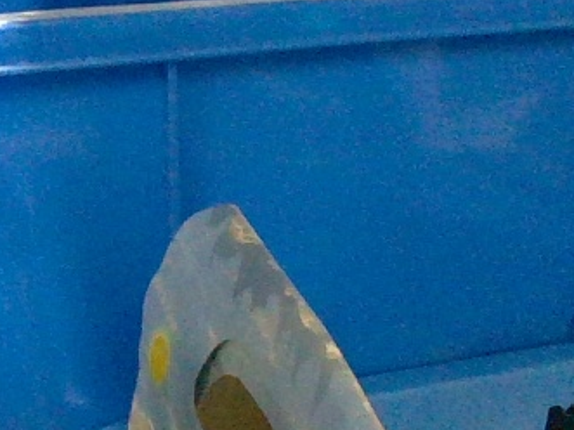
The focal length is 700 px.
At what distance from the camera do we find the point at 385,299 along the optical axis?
0.290m

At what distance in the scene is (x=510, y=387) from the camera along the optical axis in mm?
313

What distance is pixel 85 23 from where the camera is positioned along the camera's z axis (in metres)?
0.196

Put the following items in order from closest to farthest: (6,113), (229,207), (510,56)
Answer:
(229,207), (6,113), (510,56)

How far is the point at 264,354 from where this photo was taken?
12.4 cm

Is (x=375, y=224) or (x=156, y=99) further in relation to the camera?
(x=375, y=224)

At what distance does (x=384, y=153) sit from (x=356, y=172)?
12mm

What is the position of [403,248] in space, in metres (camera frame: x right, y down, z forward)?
(0.045, 0.014, 0.281)

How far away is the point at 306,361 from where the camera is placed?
11.4 centimetres

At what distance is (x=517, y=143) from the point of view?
0.277 meters

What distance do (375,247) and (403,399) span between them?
0.072 m

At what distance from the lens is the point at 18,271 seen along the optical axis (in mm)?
229

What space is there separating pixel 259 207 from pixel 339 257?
0.139 feet

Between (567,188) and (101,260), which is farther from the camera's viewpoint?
(567,188)

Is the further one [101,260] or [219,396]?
[101,260]

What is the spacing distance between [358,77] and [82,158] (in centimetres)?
9.4

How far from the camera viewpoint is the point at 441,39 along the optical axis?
24.4cm

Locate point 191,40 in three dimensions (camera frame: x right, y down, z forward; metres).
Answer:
(-0.028, -0.051, 0.207)

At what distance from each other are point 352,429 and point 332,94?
157 mm

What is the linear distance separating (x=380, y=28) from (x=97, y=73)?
3.47 inches

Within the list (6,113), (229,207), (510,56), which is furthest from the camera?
(510,56)

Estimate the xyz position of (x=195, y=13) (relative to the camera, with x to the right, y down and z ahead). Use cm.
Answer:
(-2.7, -5.8, 20.6)

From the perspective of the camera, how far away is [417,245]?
0.929ft
